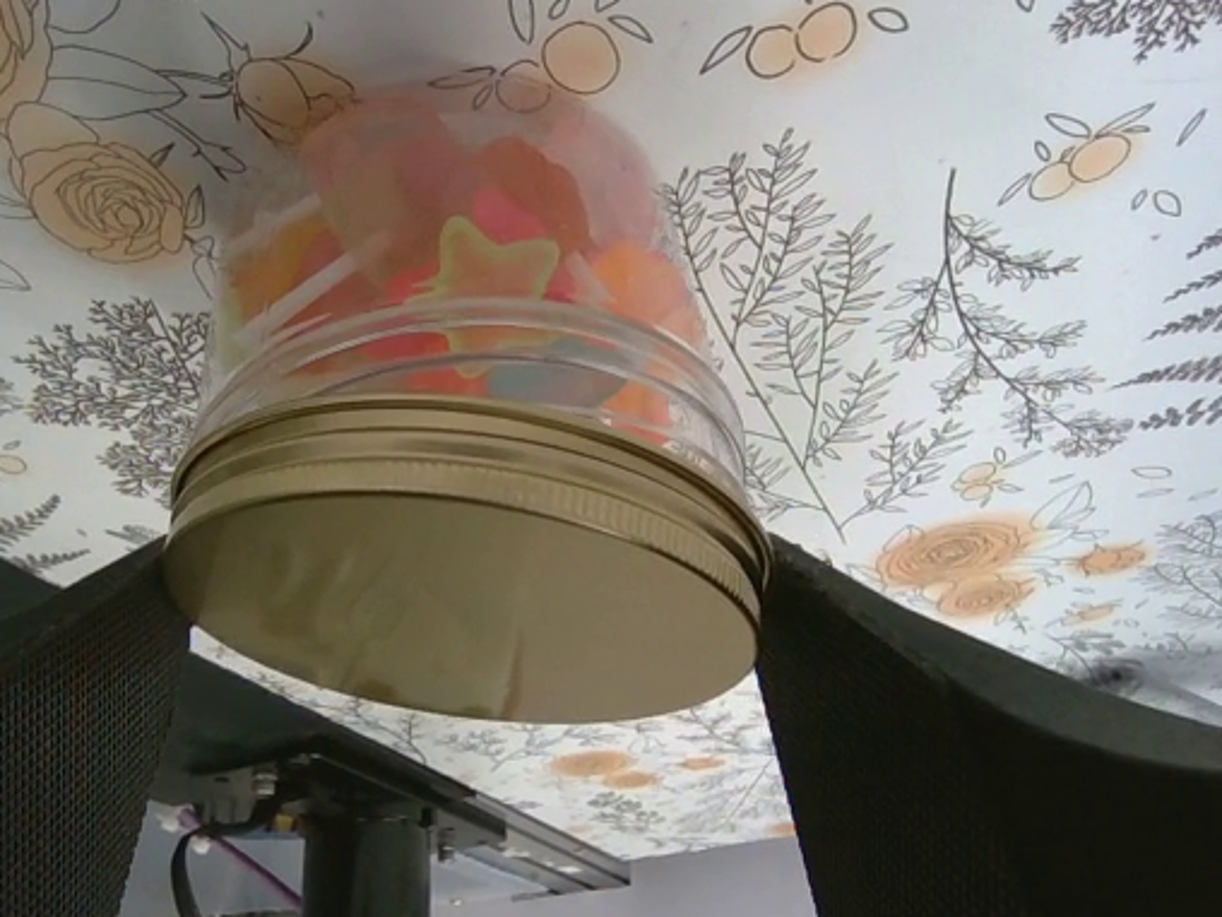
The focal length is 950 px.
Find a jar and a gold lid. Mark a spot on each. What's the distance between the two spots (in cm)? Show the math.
Jar: pixel (458, 497), depth ≈ 10.0 cm
Gold lid: pixel (458, 557), depth ≈ 11.0 cm
Difference in the image plane ≈ 0.8 cm
Depth difference = 11.0 - 10.0 = 1.0 cm
Distance = sqrt(difference in the image plane^2 + depth difference^2) = sqrt(0.8^2 + 1.0^2) = 1.3 cm
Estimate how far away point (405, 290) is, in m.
0.115
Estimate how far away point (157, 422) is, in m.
0.211
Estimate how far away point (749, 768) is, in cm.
46.7
